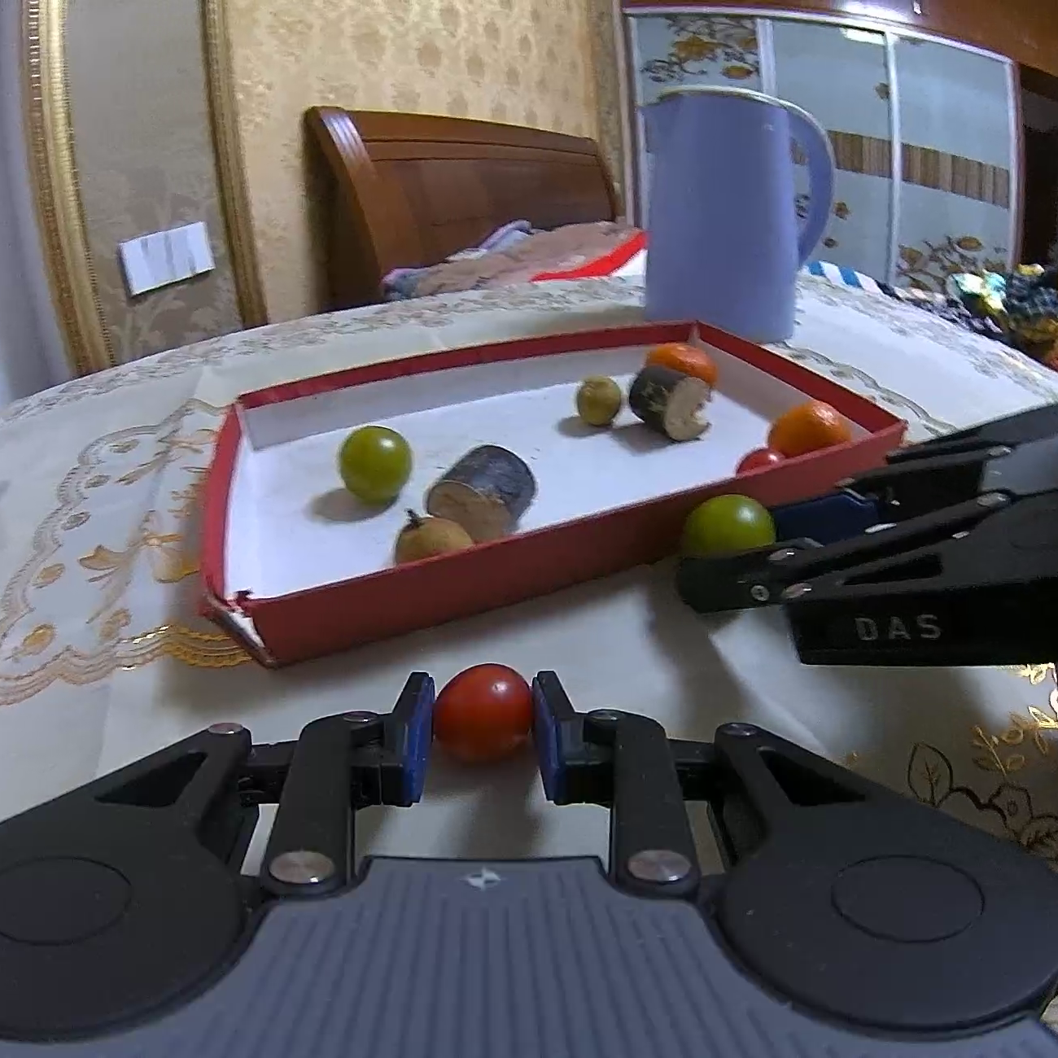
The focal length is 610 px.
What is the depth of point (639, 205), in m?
3.25
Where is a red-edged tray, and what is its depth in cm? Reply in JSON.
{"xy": [290, 523], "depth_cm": 27.0}
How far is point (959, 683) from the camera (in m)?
0.16
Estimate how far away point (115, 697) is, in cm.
18.3
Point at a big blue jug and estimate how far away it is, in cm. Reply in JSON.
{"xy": [729, 247], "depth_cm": 45.0}
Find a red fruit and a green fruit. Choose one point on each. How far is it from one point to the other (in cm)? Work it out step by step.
Red fruit: at (485, 706), depth ≈ 13.8 cm
Green fruit: at (376, 453), depth ≈ 26.5 cm
Gap in the image plane ≈ 9.1 cm
Depth gap = 26.5 - 13.8 = 12.7 cm
Straight-line distance = √(gap in the image plane² + depth gap²) = √(9.1² + 12.7²) = 15.6 cm
